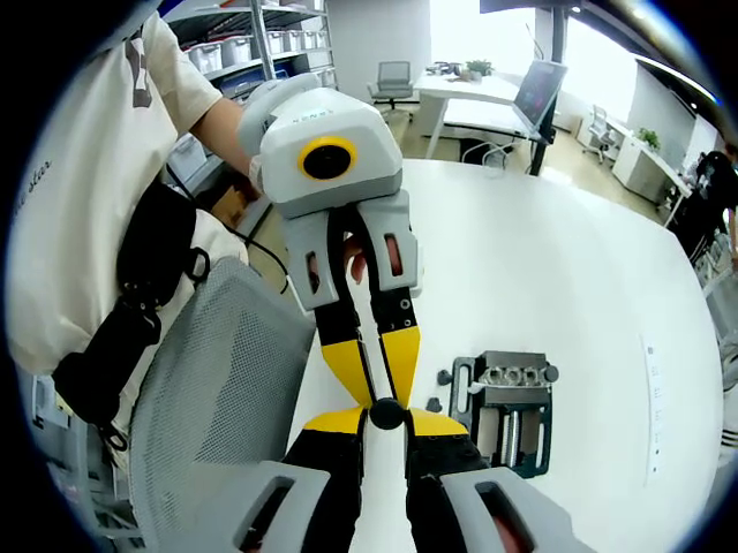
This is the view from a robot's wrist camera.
[INFO] pixel (241, 194) depth (metres): 1.512
[INFO] proximity winner the grey vise near (513, 404) vs pixel (510, 309): grey vise near (513, 404)
[INFO] nearer to lens (pixel (456, 191) / the small black rubber stopper near (385, 411)): small black rubber stopper near (385, 411)
[INFO] depth diff pixel (362, 308) - pixel (367, 142) (metres): 0.244
[INFO] front-most of pixel (262, 222), pixel (518, 303): pixel (518, 303)
[INFO] spatial distance pixel (367, 142) to the small black rubber stopper near (385, 411) (metres): 0.134
[INFO] point-to-point distance the grey vise near (513, 404)–pixel (456, 191) (metres): 0.426
[INFO] dist pixel (362, 308) to pixel (262, 222) (metres): 1.737
